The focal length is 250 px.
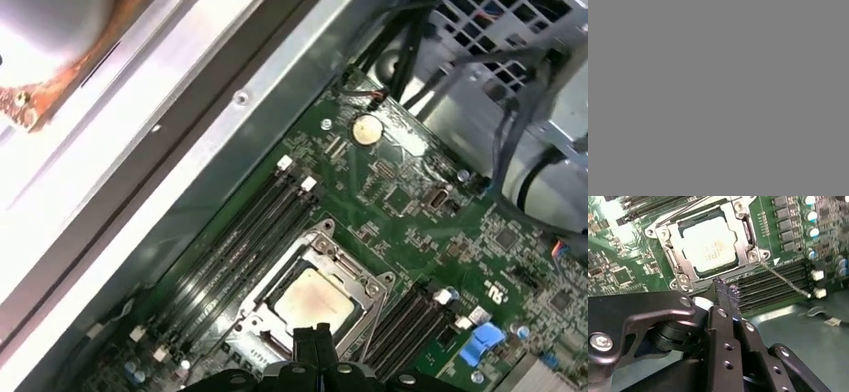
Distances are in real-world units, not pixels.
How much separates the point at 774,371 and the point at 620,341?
5.5cm

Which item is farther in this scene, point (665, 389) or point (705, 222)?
point (705, 222)

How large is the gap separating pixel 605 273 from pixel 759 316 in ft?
0.542

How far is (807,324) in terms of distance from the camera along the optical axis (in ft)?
0.798

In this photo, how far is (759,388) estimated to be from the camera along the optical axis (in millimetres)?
87

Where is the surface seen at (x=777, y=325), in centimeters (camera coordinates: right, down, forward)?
(5.9, 3.3, 25.5)

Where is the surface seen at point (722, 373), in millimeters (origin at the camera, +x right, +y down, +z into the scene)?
(1, 24, 76)

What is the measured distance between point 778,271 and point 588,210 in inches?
7.20

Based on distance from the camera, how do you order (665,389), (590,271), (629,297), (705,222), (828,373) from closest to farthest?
(665,389) < (629,297) < (828,373) < (705,222) < (590,271)

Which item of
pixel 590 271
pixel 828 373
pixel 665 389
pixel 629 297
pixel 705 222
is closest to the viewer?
pixel 665 389

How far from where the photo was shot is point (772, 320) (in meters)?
0.267

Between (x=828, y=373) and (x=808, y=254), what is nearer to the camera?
(x=828, y=373)

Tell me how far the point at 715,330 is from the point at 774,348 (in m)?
0.035

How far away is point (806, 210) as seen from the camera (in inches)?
8.96

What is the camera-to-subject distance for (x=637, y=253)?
0.772ft

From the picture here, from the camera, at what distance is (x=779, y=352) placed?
115 mm

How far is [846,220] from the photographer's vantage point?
23.5 cm

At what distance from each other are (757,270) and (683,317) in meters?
0.156

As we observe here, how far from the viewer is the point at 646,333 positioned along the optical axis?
0.106 metres

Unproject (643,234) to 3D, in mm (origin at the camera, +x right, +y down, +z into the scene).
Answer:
(-68, -54, 228)

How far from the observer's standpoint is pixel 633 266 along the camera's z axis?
0.790 ft

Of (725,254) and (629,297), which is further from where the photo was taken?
(725,254)

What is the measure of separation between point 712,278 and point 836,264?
122mm
